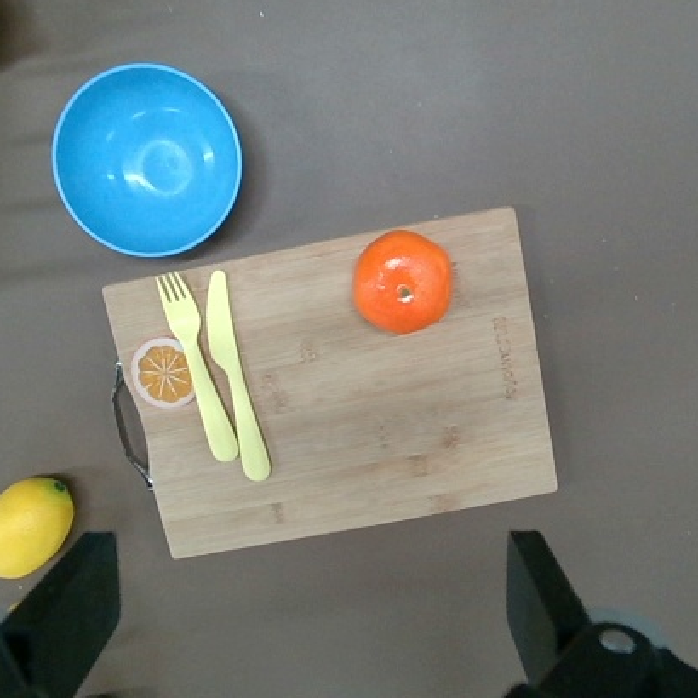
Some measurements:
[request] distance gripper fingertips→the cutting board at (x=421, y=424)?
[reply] 14.8 inches.
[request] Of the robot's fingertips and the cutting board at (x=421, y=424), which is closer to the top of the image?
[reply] The cutting board at (x=421, y=424).
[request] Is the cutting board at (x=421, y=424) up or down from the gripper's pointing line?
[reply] Down.
